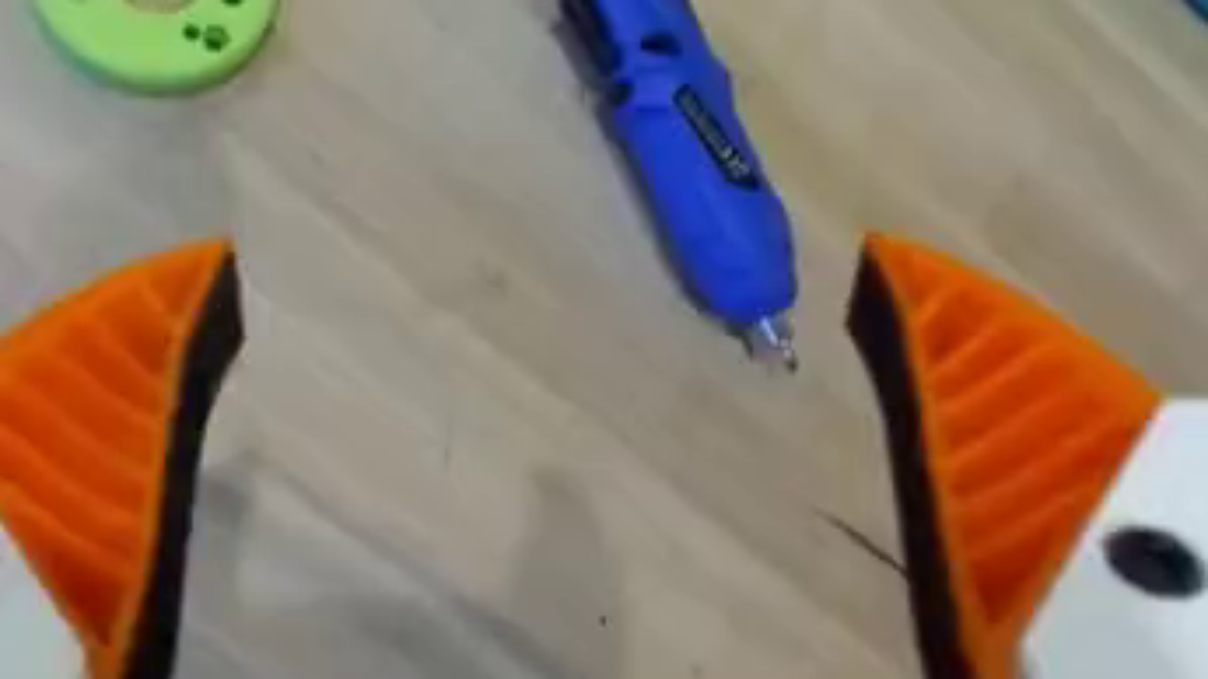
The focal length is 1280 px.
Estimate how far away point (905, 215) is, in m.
0.57
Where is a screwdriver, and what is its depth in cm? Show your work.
Location: (656, 99)
Opposite edges: (608, 137), (730, 84)
Span in pixels = √((730 - 608)² + (137 - 84)²) = 133 px
Real span ≈ 5.2 cm
Depth = focal length × real span / span in pixels = 1280 × 5.2 / 133 = 50.0 cm
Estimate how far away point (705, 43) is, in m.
0.51
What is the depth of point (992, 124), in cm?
59.4
